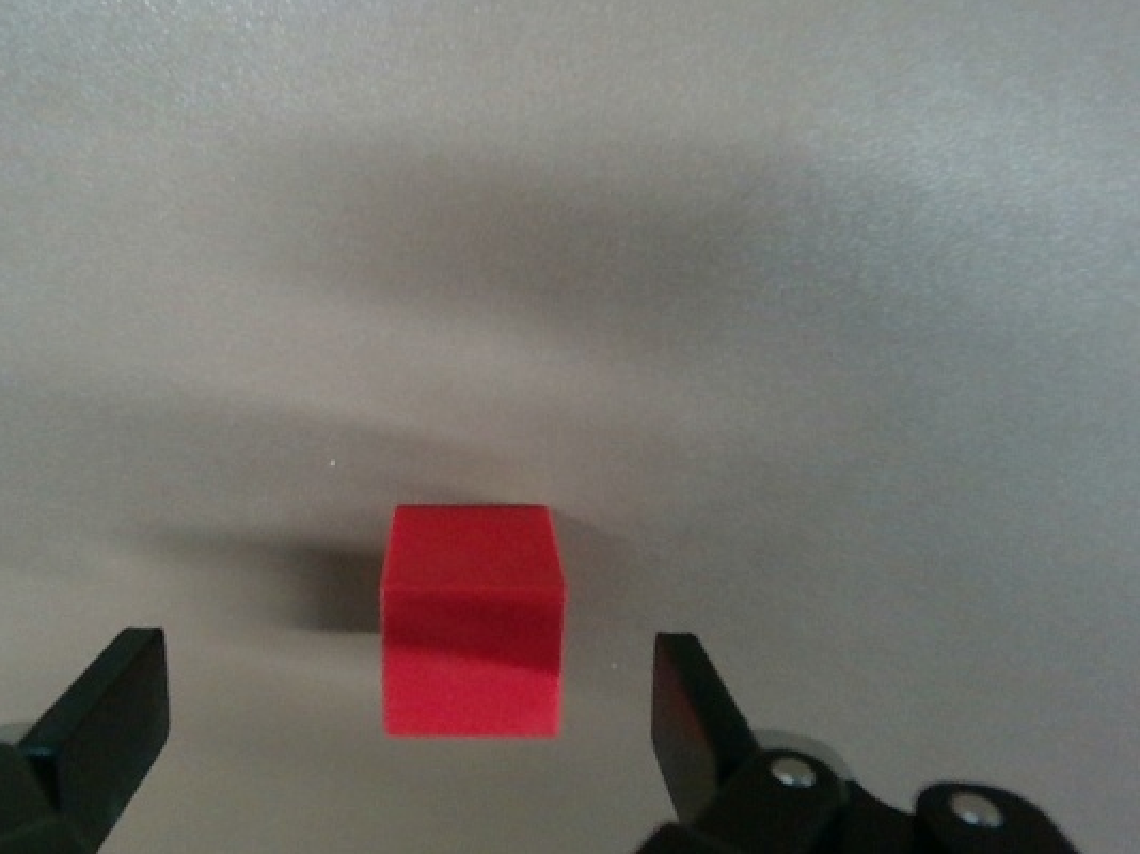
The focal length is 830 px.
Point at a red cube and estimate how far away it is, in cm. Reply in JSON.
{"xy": [475, 620], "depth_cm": 14.8}
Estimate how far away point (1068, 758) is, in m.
0.201
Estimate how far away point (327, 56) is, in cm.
15.6
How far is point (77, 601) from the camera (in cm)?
18.8
